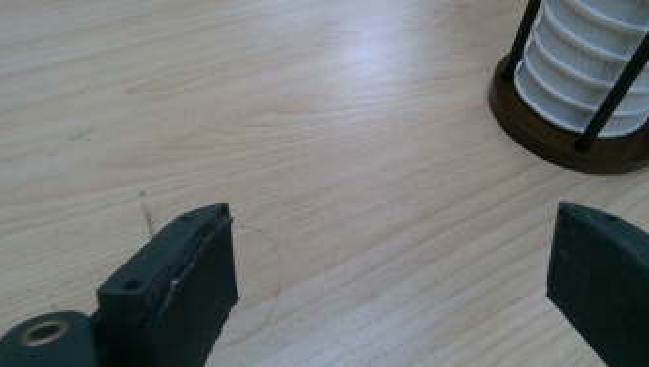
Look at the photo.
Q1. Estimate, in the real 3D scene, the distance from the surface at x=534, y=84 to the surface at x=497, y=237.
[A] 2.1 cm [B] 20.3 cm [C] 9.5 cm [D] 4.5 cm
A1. [C]

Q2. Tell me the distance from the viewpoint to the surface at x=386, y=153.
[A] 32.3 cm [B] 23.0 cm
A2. [B]

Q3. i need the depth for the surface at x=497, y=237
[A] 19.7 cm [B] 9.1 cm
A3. [A]

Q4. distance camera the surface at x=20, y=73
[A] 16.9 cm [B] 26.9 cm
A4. [B]

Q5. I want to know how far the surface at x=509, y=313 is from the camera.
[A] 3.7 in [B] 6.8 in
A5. [B]

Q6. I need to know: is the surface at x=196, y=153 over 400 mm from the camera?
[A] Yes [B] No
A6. [B]

